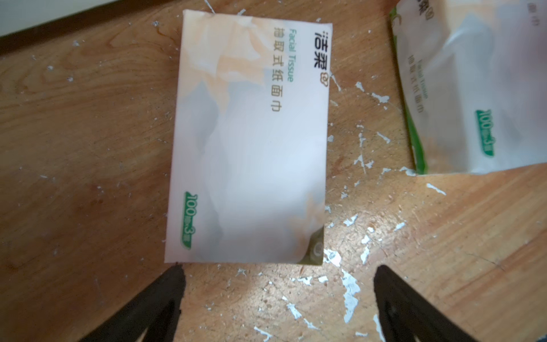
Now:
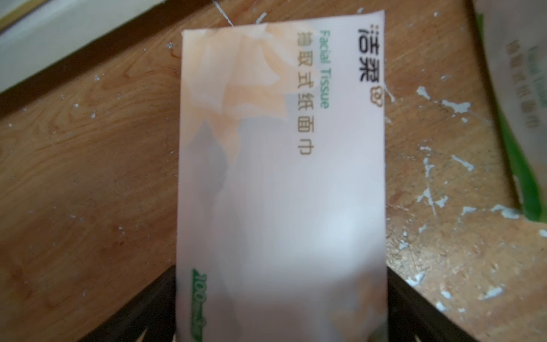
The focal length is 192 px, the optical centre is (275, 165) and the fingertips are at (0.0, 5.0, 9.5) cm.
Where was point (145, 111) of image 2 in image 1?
[129, 80]
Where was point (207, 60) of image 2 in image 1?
[205, 35]
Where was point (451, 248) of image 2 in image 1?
[374, 197]
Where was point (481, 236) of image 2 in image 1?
[393, 188]
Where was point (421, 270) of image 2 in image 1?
[355, 213]
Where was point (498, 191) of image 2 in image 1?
[404, 157]
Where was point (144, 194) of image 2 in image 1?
[125, 156]
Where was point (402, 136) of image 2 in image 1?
[345, 116]
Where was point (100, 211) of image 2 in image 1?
[76, 171]
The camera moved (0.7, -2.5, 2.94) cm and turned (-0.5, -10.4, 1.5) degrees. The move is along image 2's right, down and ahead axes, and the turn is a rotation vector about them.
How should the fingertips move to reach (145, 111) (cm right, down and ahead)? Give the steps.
Match in image 1: (129, 80)
Lens distortion: small
Without the rotation = (129, 80) rotated by (0.5, 10.4, -1.5) degrees = (176, 90)
Shift in x = 176 - 145 = 31 px
Pixels from centre = 176 - 275 = -99 px
Depth = (focal length * move right - pixels from centre * move ahead) / shift = (192 * 0.7 - (-99) * 2.94) / 31 = (134.4 - (-291.06)) / 31 = 425.46 / 31 = 13.7 cm
Right of the camera ≈ -9.4 cm
Down from the camera ≈ -3.6 cm
Offset = (right, down, depth) - fingertips = (-9.4, -3.6, 13.7) - (0.0, 5.0, 9.5) = (-9.4, -8.6, 4.2) cm
Between the fingers? no
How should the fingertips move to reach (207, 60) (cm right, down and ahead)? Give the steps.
Match in image 1: (205, 35)
Lens distortion: small
Without the rotation = (205, 35) rotated by (0.5, 10.4, -1.5) degrees = (239, 40)
Shift in x = 239 - 207 = 32 px
Pixels from centre = 239 - 275 = -36 px
Depth = (focal length * move right - pixels from centre * move ahead) / shift = (192 * 0.7 - (-36) * 2.94) / 32 = (134.4 - (-105.84)) / 32 = 240.24 / 32 = 7.5 cm
Right of the camera ≈ -2.7 cm
Down from the camera ≈ -3.9 cm
Offset = (right, down, depth) - fingertips = (-2.7, -3.9, 7.5) - (0.0, 5.0, 9.5) = (-2.7, -8.9, -2.0) cm
Between the fingers? no
